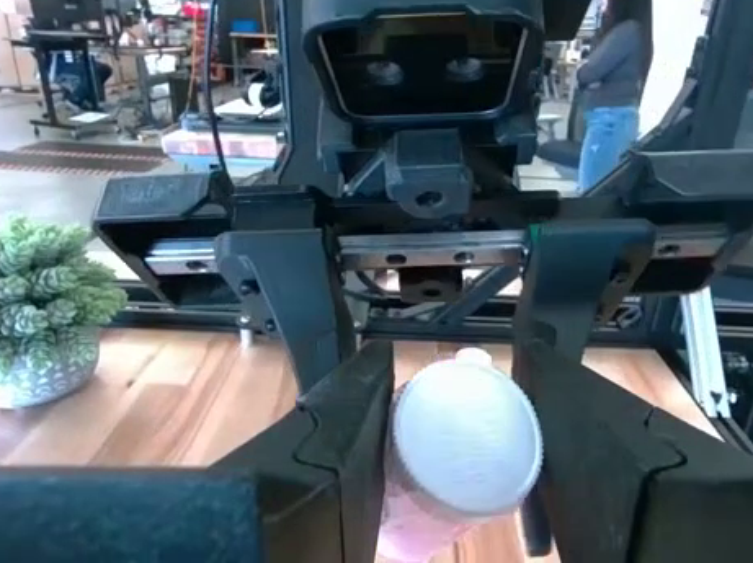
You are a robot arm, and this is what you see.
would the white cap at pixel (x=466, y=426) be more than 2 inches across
No.
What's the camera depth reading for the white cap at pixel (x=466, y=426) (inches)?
3.5
